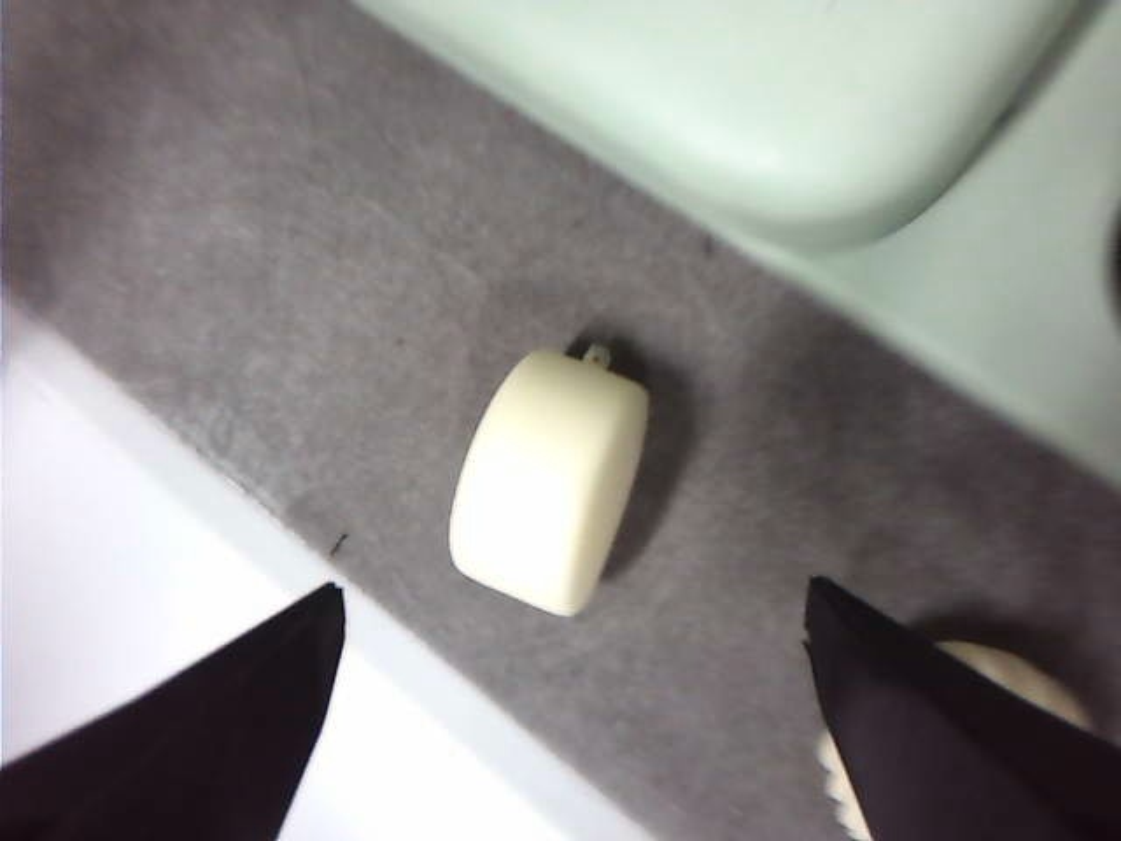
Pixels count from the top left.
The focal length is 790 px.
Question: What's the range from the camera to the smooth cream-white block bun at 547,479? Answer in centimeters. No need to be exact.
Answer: 18cm.

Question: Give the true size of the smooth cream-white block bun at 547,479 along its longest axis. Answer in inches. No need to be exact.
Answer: 3in.

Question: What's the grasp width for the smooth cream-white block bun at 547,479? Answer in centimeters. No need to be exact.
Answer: 4cm.

